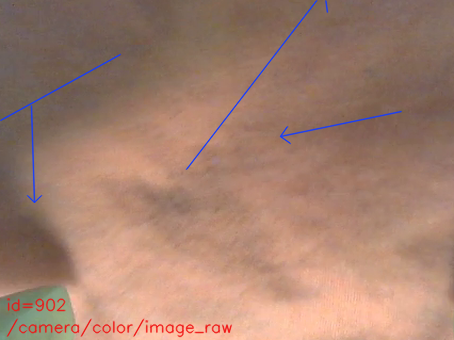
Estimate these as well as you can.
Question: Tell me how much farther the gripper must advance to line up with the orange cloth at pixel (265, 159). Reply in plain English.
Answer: Something like 0.014 m.

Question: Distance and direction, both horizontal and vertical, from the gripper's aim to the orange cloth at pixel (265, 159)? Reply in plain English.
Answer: 0.001 m right and 0.030 m up, roughly.

